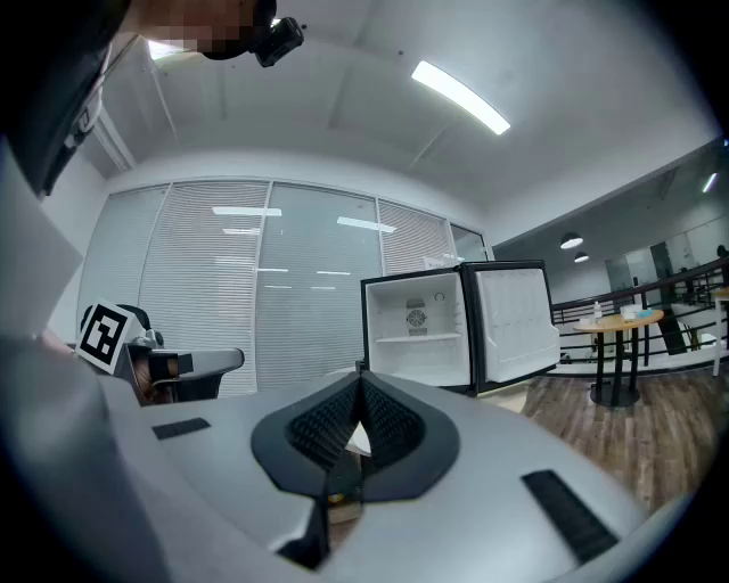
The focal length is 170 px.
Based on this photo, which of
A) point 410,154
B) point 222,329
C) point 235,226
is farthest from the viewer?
point 410,154

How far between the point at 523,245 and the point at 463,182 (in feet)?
4.511

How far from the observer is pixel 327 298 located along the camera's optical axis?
4.590 feet

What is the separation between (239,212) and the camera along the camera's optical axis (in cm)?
124.8

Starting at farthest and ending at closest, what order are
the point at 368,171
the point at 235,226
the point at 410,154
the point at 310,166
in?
the point at 410,154 → the point at 368,171 → the point at 310,166 → the point at 235,226

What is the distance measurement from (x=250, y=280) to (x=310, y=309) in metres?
0.524

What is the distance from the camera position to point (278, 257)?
51.73 inches

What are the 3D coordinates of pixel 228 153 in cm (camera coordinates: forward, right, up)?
(129.7, -150.8, 151.7)

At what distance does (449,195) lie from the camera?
7.719 feet

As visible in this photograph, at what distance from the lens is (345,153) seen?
182.2 cm

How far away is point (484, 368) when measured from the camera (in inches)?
18.92

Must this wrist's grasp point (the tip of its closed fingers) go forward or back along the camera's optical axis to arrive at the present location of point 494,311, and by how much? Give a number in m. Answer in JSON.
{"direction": "forward", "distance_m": 0.412}

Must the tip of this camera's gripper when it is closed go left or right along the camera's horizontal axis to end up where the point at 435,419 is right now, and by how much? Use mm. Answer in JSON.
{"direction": "right", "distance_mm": 35}

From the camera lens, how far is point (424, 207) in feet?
6.725

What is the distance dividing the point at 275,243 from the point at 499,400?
1684mm

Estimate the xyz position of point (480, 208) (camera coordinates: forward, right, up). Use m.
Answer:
(2.613, 2.088, 1.473)

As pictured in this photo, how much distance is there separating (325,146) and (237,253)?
167.1 centimetres

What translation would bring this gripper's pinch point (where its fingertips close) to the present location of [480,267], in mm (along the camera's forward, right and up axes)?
(439, 418, 136)

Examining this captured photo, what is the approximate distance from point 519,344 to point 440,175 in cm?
271.7

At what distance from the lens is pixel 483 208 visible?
2.568 meters

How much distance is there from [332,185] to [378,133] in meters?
1.191

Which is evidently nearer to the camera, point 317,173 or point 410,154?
point 317,173

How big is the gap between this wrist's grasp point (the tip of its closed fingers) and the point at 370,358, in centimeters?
60.3

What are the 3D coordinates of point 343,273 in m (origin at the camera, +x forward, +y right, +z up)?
(1.495, -0.187, 0.143)

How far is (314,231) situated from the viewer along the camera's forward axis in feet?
4.861

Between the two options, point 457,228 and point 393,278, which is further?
point 457,228
